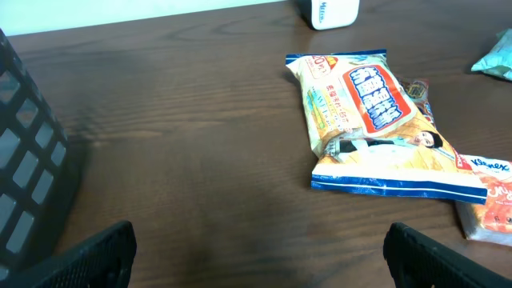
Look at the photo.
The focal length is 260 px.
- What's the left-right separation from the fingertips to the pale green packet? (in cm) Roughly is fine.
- 31 centimeters right
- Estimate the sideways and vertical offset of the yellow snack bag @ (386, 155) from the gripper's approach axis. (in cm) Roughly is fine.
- 10 centimeters right and 3 centimeters down
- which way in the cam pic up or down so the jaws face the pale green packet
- Up
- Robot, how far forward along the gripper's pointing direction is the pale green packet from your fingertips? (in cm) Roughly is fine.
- About 28 centimeters
